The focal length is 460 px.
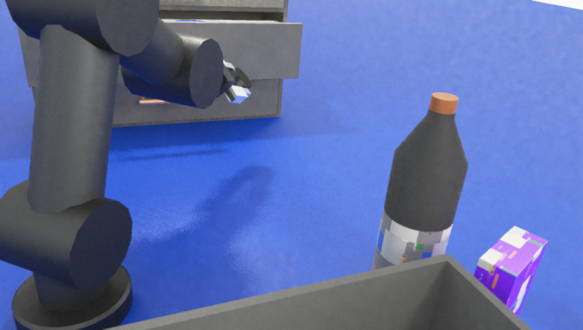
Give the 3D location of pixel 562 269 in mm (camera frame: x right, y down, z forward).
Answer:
(450, 174, 763)

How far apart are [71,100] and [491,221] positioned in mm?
753

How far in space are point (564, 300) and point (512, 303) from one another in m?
0.279

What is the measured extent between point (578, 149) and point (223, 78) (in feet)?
3.306

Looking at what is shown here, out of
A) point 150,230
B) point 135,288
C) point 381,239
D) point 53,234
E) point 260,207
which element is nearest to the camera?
point 53,234

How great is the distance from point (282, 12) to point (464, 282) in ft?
2.940

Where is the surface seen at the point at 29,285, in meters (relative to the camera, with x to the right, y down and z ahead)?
(-0.336, 0.155, 0.590)

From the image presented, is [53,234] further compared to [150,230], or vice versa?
[150,230]

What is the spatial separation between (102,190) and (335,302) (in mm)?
302

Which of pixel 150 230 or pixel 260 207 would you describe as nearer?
pixel 150 230

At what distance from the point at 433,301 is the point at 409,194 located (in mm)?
122

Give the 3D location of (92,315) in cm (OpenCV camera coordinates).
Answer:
(-24.0, 18.1, 55.4)

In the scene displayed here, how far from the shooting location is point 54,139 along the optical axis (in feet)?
1.621

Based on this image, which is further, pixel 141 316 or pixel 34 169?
pixel 141 316

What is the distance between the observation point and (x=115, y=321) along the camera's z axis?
576 millimetres

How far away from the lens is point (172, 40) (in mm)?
624

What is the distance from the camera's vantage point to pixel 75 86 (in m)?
0.487

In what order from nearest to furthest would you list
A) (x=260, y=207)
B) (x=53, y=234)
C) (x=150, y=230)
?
1. (x=53, y=234)
2. (x=150, y=230)
3. (x=260, y=207)

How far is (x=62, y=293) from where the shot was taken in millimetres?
545

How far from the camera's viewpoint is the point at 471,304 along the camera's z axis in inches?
17.87

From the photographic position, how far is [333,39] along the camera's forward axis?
2.359 metres

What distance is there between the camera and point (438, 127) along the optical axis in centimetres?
52.1

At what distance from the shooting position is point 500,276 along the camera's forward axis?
18.05 inches
